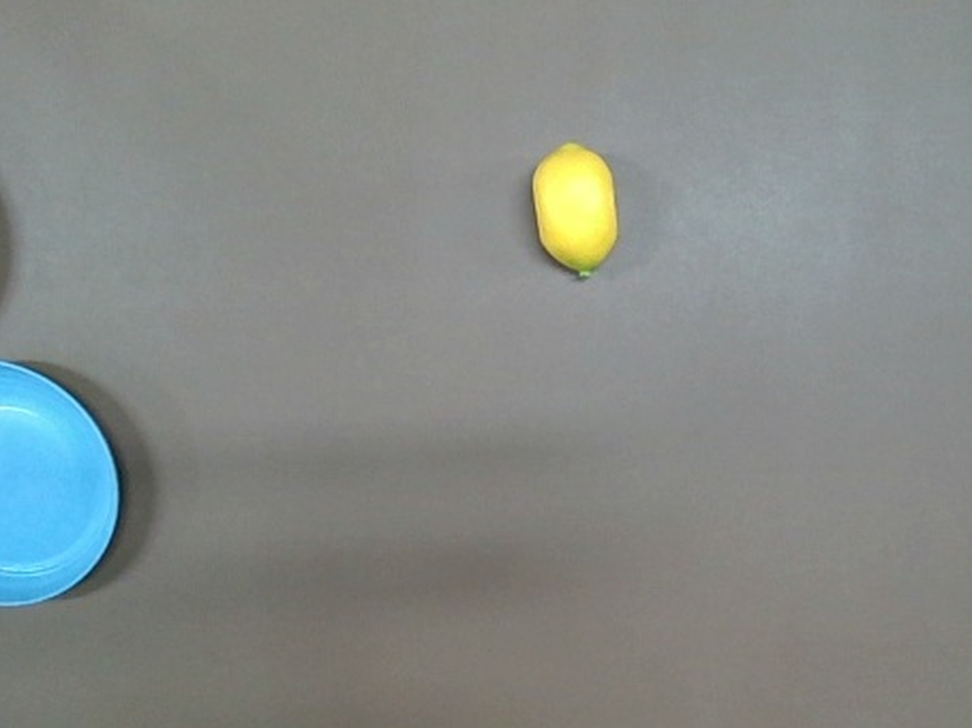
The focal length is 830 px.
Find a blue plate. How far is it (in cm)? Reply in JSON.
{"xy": [7, 476], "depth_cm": 66.0}
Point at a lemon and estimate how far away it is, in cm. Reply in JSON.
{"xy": [572, 180], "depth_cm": 57.7}
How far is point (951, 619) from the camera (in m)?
0.68
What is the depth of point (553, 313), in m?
0.64
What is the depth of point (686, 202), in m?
0.63
